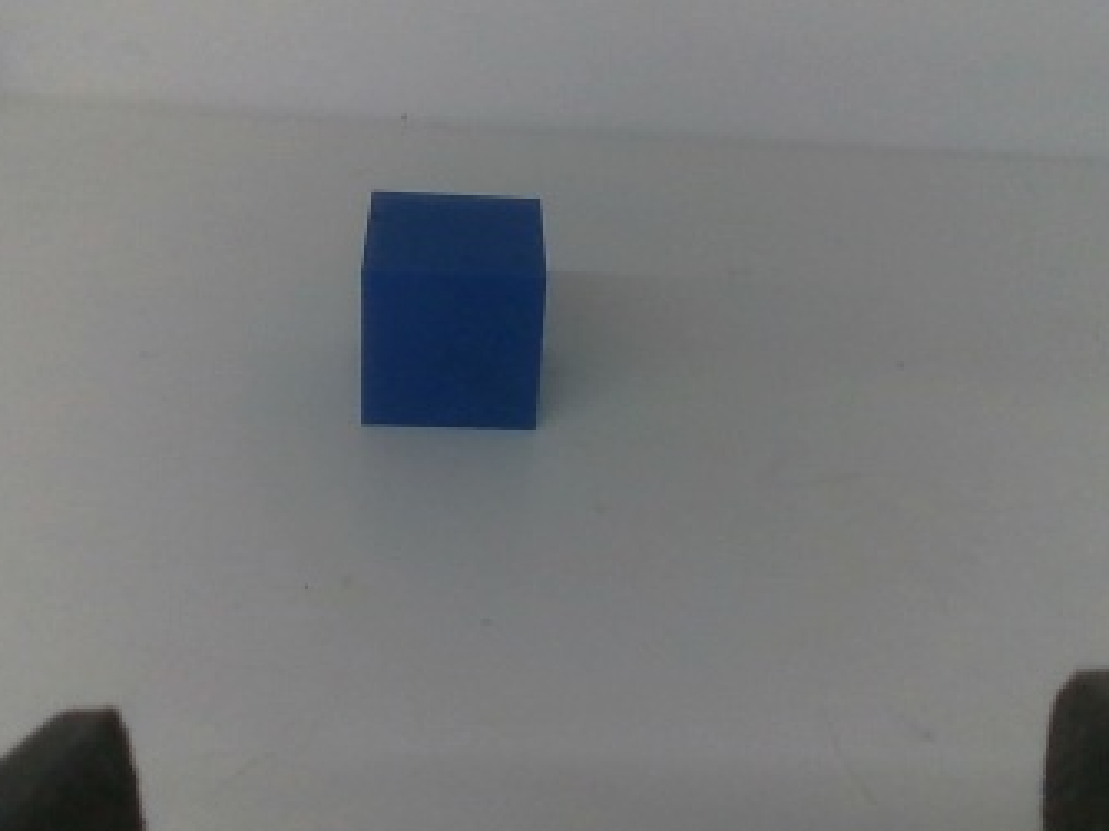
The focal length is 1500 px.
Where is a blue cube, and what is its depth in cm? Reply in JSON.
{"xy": [451, 266], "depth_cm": 41.0}
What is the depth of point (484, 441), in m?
0.434
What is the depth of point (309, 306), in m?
0.495
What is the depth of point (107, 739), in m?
0.110
